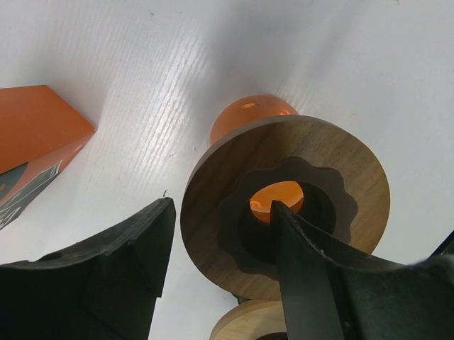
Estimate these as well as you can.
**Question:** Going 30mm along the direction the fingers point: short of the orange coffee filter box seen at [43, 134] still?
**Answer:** Yep

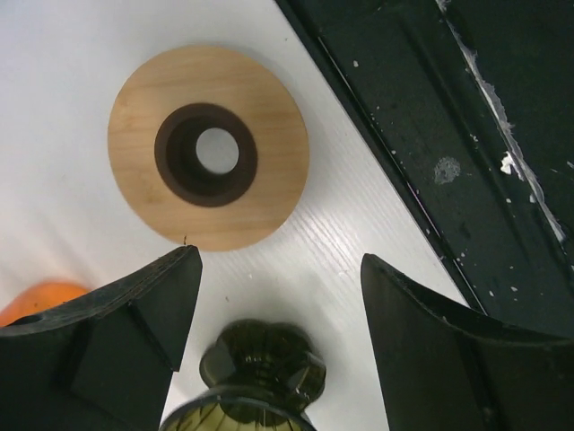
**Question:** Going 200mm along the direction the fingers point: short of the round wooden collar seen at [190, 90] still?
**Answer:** Nope

